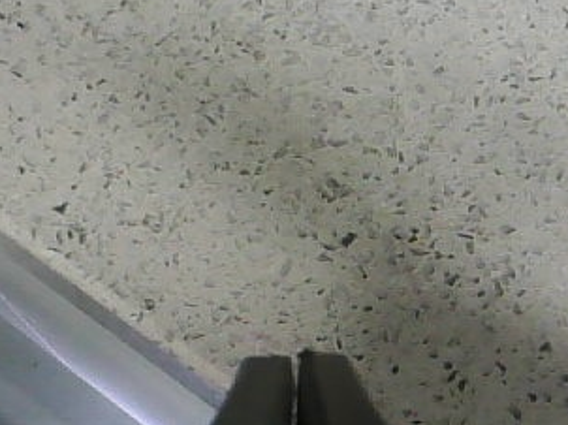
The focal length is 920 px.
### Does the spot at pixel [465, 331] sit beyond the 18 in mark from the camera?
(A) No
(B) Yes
A

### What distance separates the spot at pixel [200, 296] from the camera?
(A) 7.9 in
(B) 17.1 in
A

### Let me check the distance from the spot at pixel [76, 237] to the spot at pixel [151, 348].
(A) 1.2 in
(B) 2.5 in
A

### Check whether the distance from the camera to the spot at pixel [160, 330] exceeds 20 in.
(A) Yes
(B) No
B

